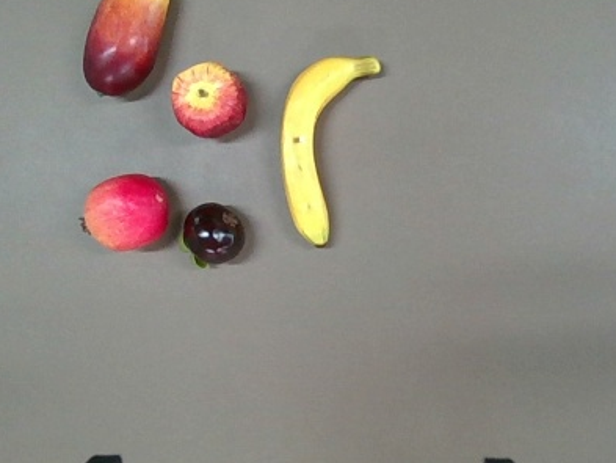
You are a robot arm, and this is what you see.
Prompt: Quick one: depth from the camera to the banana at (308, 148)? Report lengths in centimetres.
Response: 59.4

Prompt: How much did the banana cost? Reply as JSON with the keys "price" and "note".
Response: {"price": null, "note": "The photo doesn't show what it cost."}

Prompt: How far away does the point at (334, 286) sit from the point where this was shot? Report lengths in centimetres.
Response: 63.0

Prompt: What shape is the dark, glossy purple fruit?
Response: It is round, almost like a ball.

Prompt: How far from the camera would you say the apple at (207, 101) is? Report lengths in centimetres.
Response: 57.1

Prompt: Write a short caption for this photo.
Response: Assorted fruit on a plain grey surface

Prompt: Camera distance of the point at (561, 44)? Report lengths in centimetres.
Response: 59.9

